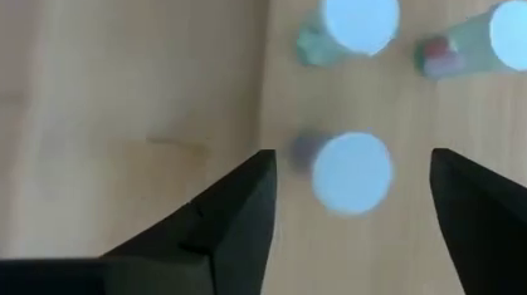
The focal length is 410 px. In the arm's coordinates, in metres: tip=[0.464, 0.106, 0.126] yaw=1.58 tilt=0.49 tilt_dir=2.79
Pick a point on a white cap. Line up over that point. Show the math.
White cap: at (352, 171)
Where the gripper would land: (345, 165)
Error right in the image ≈ 0.002 m
Error up in the image ≈ -0.002 m
Image right, in the arm's axes = (cos(yaw), sin(yaw)) = (cos(1.58), sin(1.58)) = (-0.009, 1.000)
Image up, in the arm's axes = (-sin(yaw), cos(yaw)) = (-1.000, -0.009)
Move = error right × image right + error up × image up = 0.002 × (-0.009, 1.000) + (-0.002) × (-1.000, -0.009) = (0.002, 0.002) m
Goal = tip + move = (0.464, 0.106) + (0.002, 0.002) = (0.466, 0.108) m
Distance to move = √(0.002² + 0.002²) = 0.003 m
Lined up before moving (within 0.02 m)? 0.003 < 0.02, so yes
